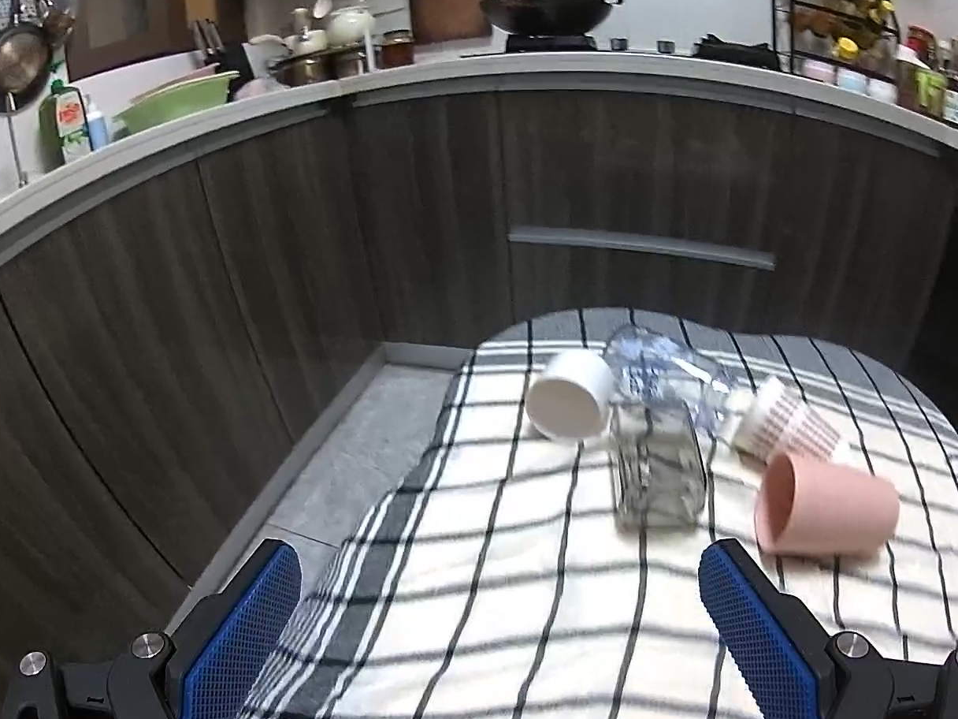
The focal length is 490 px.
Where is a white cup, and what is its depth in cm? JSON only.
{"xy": [568, 399], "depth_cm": 39.6}
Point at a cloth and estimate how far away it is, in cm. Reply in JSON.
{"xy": [506, 694], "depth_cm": 25.5}
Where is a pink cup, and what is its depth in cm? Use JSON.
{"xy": [818, 509], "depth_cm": 27.3}
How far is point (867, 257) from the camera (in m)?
0.784
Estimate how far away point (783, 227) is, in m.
0.827
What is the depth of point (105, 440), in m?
0.538
